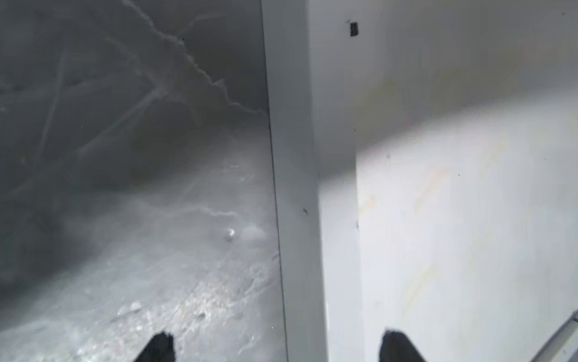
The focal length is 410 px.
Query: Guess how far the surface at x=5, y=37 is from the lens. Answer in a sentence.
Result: The surface at x=5, y=37 lies at roughly 0.093 metres from the camera.
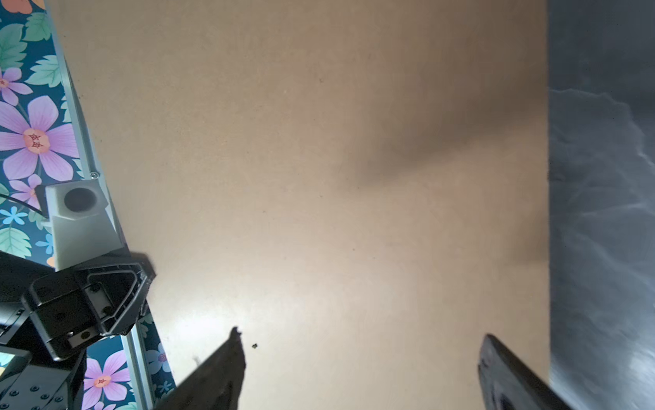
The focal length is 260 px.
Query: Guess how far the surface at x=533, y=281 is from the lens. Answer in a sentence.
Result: The surface at x=533, y=281 lies at roughly 0.102 metres from the camera.
